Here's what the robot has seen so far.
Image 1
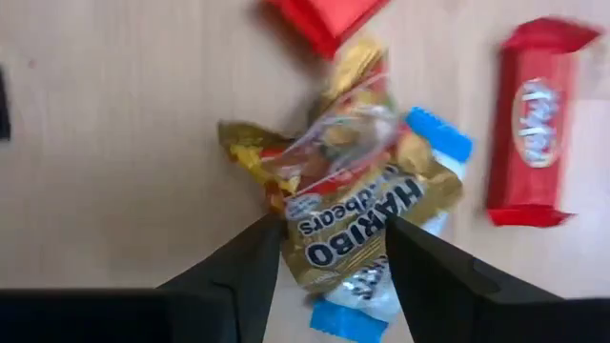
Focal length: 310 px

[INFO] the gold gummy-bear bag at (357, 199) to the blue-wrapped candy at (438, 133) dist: 0.046 meters
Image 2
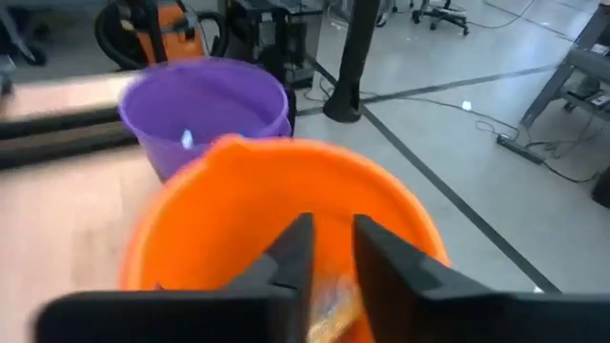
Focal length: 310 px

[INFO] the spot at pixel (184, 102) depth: 0.328 meters
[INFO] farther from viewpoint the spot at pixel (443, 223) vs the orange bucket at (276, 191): The spot at pixel (443, 223)
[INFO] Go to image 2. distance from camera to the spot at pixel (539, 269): 1.350 meters
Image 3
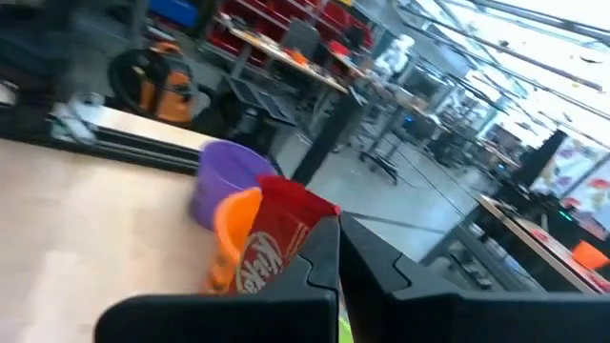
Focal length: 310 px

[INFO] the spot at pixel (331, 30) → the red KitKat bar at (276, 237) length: 4.731 meters
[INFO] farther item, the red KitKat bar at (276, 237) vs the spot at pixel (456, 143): The spot at pixel (456, 143)
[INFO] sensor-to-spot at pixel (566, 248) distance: 2.510 meters
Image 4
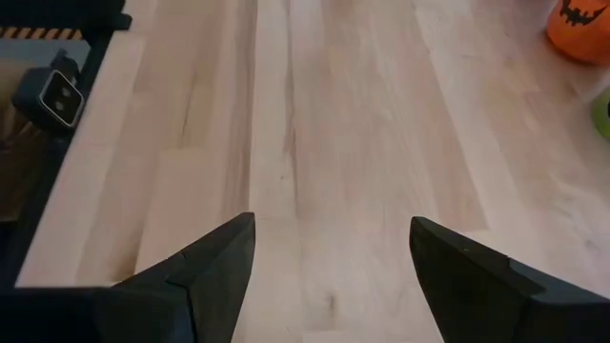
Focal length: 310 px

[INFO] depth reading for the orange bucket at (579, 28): 0.399 meters
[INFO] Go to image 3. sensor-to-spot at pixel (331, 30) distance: 4.374 meters
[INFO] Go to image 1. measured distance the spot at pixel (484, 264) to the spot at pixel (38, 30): 0.151 meters
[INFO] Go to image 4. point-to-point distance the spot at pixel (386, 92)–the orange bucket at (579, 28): 0.274 meters
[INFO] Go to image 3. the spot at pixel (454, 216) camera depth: 4.454 meters
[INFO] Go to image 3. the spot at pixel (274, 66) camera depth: 3.627 meters
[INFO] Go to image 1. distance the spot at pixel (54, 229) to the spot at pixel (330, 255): 0.097 meters
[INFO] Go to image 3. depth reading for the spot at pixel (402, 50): 3.489 meters
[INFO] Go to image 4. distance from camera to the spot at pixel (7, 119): 0.325 meters
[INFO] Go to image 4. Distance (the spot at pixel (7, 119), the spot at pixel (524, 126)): 0.584 meters
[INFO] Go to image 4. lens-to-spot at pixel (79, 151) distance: 0.308 meters
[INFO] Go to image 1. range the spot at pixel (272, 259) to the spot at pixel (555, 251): 0.143 meters
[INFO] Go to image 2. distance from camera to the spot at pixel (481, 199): 1.613 meters
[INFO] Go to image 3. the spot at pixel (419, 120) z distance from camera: 4.487 meters
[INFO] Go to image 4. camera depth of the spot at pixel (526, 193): 0.324 meters
